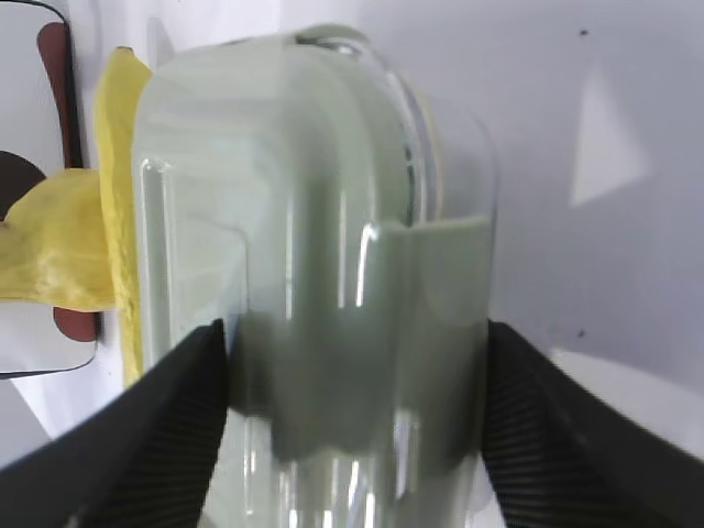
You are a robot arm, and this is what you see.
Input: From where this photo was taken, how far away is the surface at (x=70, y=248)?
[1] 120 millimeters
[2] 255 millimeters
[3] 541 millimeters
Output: [2]
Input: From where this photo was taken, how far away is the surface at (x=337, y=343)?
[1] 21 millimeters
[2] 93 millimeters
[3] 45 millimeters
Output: [2]
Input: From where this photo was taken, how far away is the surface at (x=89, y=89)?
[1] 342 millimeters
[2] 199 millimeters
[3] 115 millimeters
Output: [1]
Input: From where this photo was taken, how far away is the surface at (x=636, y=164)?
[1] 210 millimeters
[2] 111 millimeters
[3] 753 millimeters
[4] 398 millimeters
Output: [2]
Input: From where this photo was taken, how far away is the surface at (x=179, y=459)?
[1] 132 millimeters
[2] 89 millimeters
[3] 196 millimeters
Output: [2]
